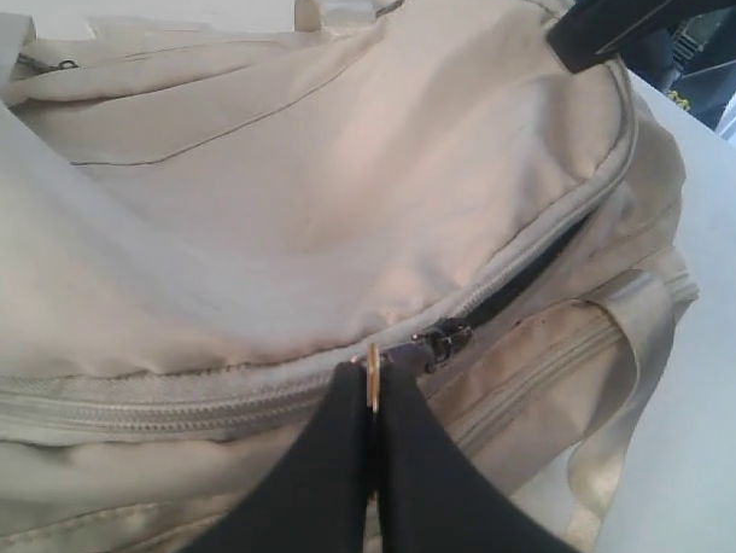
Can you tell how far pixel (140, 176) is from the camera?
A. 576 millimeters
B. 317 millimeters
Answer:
B.
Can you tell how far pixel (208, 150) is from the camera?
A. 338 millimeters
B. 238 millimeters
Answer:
A.
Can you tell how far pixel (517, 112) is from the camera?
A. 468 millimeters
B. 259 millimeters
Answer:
B.
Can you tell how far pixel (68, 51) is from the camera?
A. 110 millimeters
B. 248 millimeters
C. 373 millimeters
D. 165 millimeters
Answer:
C.
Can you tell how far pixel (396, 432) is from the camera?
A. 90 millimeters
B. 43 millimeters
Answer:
A.
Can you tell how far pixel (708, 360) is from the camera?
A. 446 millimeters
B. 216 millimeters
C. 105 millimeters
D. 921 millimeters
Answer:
A.
